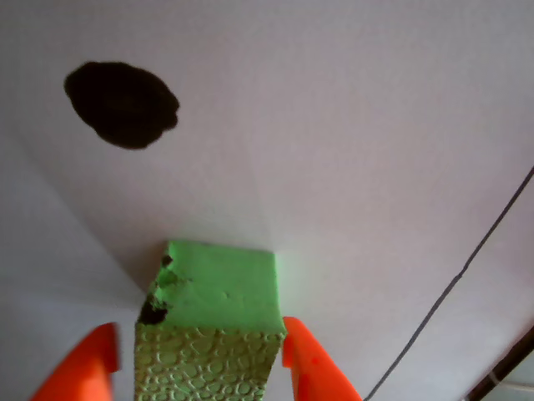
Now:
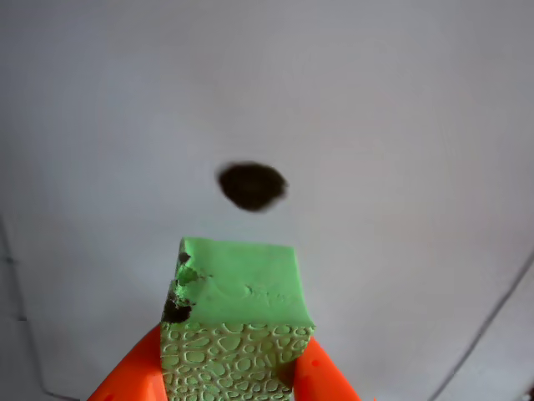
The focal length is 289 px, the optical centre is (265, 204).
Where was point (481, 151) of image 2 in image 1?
[420, 96]
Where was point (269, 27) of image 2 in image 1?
out of view
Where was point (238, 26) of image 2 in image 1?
out of view
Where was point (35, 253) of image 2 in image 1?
out of view
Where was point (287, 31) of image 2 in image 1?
out of view
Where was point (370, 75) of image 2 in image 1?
out of view
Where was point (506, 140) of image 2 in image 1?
[450, 82]
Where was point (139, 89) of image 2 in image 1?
out of view
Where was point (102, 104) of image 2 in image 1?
out of view
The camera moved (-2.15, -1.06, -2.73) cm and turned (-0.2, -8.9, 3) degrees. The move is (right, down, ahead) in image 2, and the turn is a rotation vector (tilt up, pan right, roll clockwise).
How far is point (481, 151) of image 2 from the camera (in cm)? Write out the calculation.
Match in image 1: (420, 96)
Lens distortion: small
Corrected for the turn = (420, 96) rotated by (0.2, 8.9, -3) degrees = (477, 74)
Disparity in y = 74 - 151 = -77 px
Pixels from centre = 74 - 204 = -130 px
Depth = (focal length * move down - pixels from centre * move ahead) / disparity = (289 * (-1.06) - (-130) * (-2.73)) / (-77) = (-306.34 - 354.9) / (-77) = -661.24 / (-77) = 8.6 cm
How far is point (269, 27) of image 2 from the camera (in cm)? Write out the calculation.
Match in image 1: out of view, so can't triangulate
Estimated depth ~ 8.1 cm
